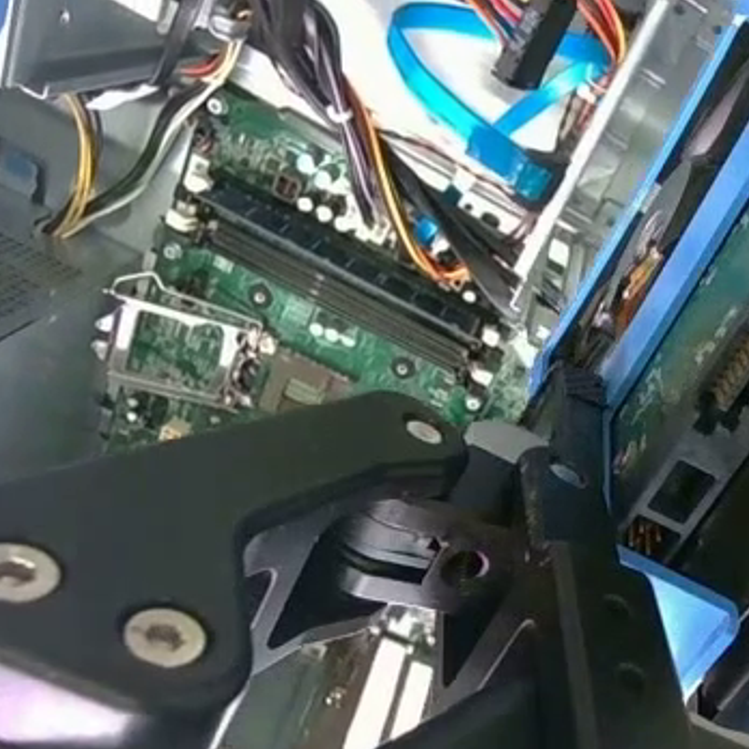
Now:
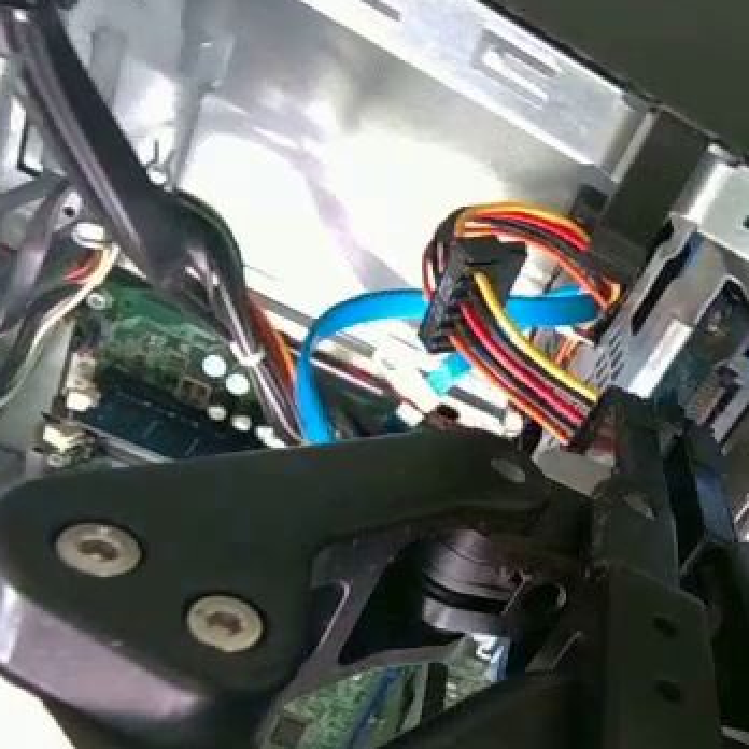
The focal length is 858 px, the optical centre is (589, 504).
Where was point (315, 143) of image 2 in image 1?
out of view
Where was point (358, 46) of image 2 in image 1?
out of view
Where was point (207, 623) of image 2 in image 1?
on the gripper
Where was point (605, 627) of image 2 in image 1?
on the gripper
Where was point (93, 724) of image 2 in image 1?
on the gripper
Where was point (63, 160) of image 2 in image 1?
out of view
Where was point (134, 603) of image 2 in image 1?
on the gripper
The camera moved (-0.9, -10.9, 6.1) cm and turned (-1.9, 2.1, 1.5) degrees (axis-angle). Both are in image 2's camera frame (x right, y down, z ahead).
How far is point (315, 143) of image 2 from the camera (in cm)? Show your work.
Same point in image 1: out of view, so can't triangulate
Depth ≈ 28.1 cm
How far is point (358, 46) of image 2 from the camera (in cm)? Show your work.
Same point in image 1: out of view, so can't triangulate
Depth ≈ 26.5 cm
